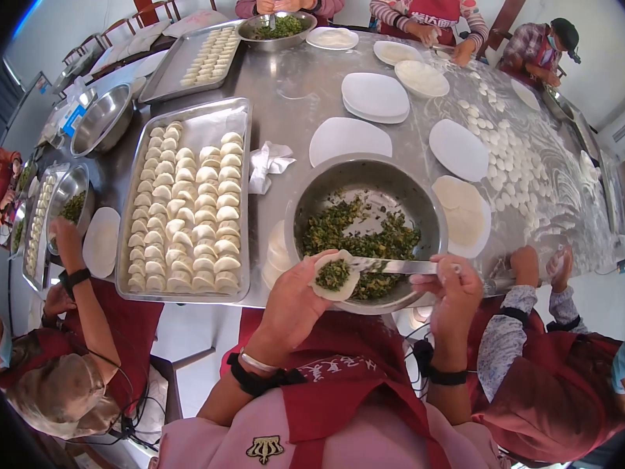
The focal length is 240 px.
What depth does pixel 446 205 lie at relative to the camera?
0.47 metres

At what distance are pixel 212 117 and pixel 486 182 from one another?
30.60 inches

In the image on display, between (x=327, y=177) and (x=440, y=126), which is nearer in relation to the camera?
(x=327, y=177)

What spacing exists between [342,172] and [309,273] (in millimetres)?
240

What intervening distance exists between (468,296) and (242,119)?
1.992ft

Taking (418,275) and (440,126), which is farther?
(440,126)

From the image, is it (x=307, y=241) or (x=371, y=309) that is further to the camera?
(x=307, y=241)

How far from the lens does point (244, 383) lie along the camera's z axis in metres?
0.27

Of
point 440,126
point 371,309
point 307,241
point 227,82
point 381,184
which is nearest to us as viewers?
point 371,309

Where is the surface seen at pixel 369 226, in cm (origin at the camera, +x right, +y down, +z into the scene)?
(11.7, -1.6, 48.3)

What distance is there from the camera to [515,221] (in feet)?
1.62

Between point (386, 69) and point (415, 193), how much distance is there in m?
0.52

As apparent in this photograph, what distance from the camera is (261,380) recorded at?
273mm

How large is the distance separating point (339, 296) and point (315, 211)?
0.20 m

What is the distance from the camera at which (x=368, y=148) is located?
1.672 ft

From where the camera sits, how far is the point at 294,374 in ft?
1.02

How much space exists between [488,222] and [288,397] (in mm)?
552

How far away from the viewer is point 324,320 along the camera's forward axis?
487 mm

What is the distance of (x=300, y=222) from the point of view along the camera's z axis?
436 mm

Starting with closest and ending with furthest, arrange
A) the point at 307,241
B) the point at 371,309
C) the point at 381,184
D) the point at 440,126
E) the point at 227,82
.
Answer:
1. the point at 371,309
2. the point at 307,241
3. the point at 381,184
4. the point at 440,126
5. the point at 227,82

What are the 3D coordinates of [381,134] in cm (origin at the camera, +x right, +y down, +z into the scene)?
(16.2, -23.6, 51.7)

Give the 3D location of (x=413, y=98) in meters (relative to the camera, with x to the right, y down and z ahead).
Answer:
(0.300, -0.410, 0.592)

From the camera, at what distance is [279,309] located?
270 millimetres
